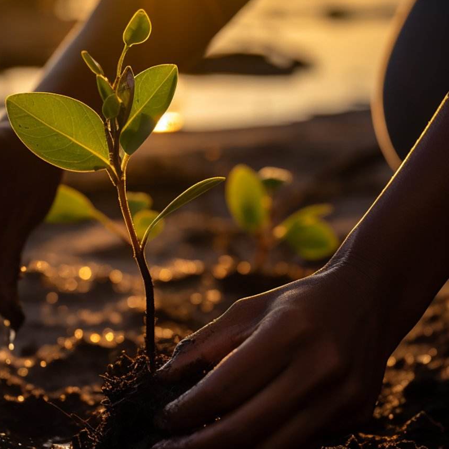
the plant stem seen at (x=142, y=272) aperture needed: 6 mm.
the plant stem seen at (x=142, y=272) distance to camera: 678 mm.
